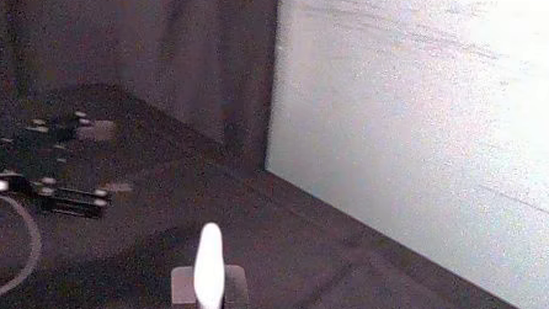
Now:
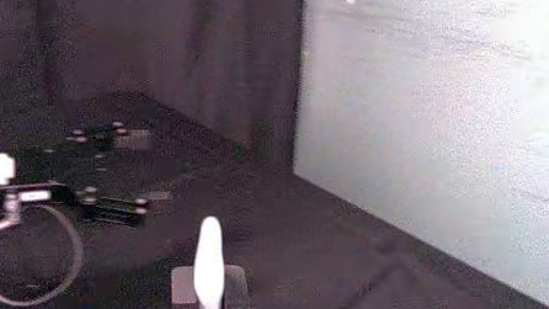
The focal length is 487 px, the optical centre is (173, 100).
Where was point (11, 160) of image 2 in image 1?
out of view
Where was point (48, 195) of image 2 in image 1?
[5, 185]
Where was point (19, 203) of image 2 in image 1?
out of view
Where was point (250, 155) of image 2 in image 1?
[220, 149]
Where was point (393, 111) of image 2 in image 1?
[364, 108]
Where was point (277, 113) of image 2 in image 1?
[251, 109]
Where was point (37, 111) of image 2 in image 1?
[6, 102]
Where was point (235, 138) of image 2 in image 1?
[209, 133]
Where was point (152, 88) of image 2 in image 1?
[125, 81]
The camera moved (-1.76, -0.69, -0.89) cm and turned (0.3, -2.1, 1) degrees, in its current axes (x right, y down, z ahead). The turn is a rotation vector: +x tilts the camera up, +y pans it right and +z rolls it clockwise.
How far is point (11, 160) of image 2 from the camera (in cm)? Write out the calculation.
In image 1: out of view, so can't triangulate
Estimated depth: about 40.9 cm
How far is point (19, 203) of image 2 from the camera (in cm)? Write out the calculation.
In image 1: out of view, so can't triangulate
Estimated depth: about 39.0 cm
